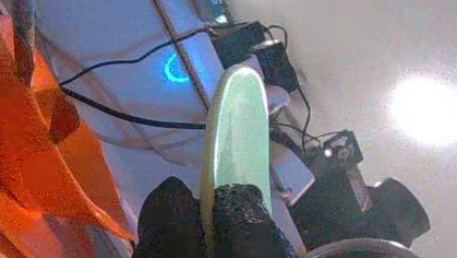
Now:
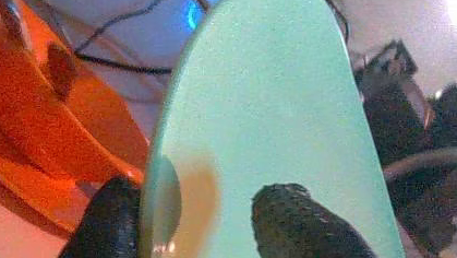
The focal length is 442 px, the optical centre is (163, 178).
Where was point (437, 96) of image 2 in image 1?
[376, 187]
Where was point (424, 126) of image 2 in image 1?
[362, 211]
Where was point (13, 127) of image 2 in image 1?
out of view
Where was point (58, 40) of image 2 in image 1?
[49, 74]
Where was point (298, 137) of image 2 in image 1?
hidden
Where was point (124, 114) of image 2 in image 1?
[97, 154]
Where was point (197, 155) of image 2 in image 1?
hidden
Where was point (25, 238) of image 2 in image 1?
out of view
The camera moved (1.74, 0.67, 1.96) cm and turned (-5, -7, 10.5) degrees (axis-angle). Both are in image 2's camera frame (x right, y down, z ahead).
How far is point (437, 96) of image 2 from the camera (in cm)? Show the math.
Match in image 1: (376, 187)
Lens distortion: too large to triangulate
Estimated depth ≈ 71.6 cm
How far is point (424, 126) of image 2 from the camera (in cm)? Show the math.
Match in image 1: (362, 211)
Lens distortion: small
With the camera's turn undone = (362, 211) rotated by (5, 7, -10.5) degrees = (430, 129)
Shift in x = 430 - 424 = 6 px, too small to triangulate
Estimated depth ≈ 66.4 cm
